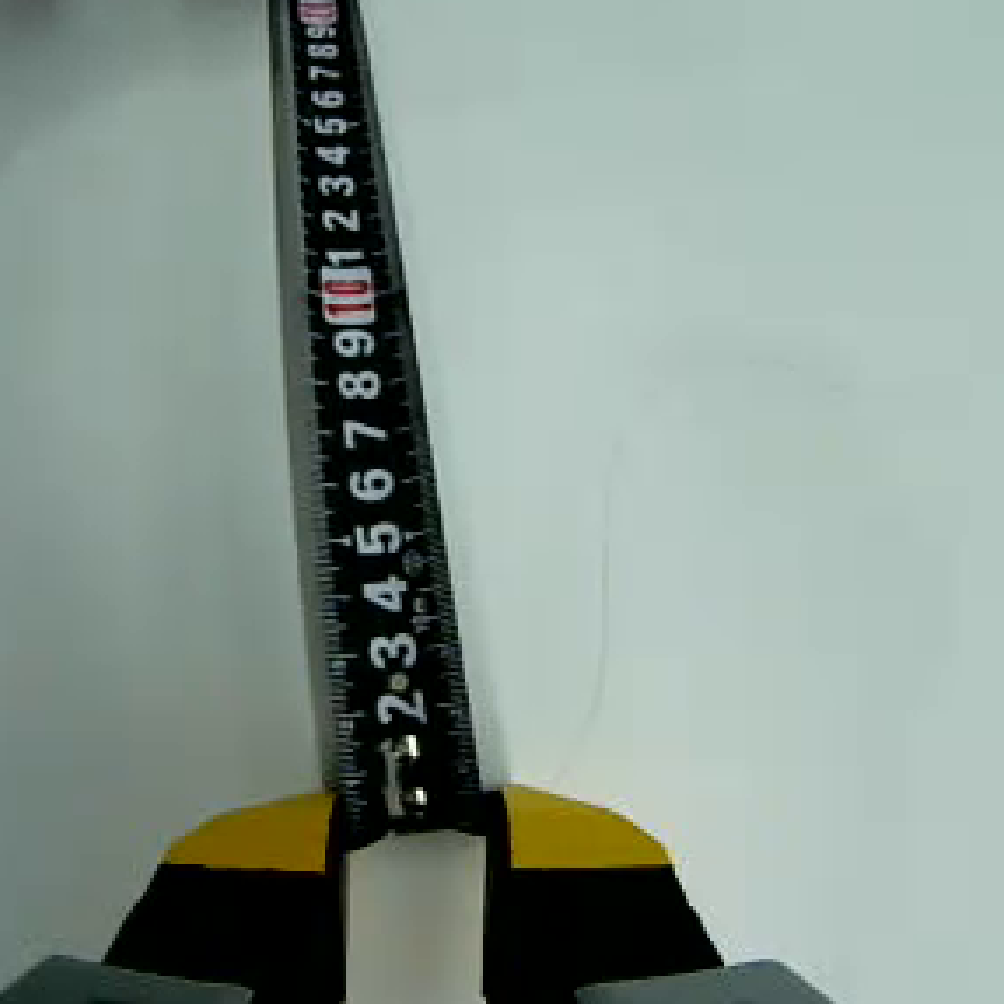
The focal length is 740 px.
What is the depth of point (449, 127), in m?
0.180
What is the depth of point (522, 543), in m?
0.144
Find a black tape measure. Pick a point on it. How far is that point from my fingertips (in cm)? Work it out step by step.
Where the fingertips would meet: at (438, 763), depth ≈ 12.5 cm
Black tape measure: at (376, 550), depth ≈ 12.5 cm
Forward = object depth − fingertip depth = 12.5 − 12.5 = 0.0 cm
Right of the fingertips ≈ -1.1 cm
Down from the fingertips ≈ -4.0 cm
Total distance = √(forward² + right² + down²) = √(0.0² + (-1.1)² + (-4.0)²) = 4.1 cm
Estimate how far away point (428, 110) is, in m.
0.183
